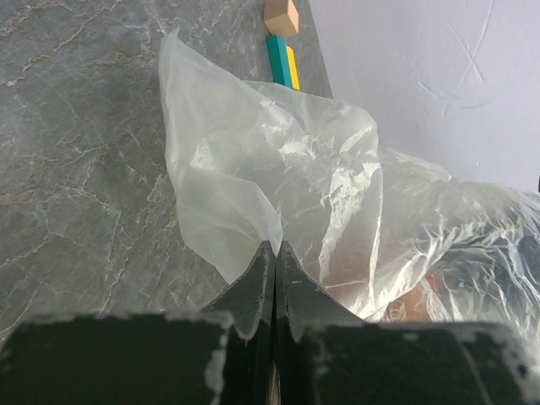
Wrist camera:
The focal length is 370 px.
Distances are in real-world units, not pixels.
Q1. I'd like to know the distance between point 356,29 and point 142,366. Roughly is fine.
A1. about 701 millimeters

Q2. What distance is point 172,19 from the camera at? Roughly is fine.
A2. about 252 millimeters

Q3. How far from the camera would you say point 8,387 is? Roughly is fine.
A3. about 30 millimeters

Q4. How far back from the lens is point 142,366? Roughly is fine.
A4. about 31 millimeters

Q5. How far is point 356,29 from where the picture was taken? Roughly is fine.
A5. about 634 millimeters

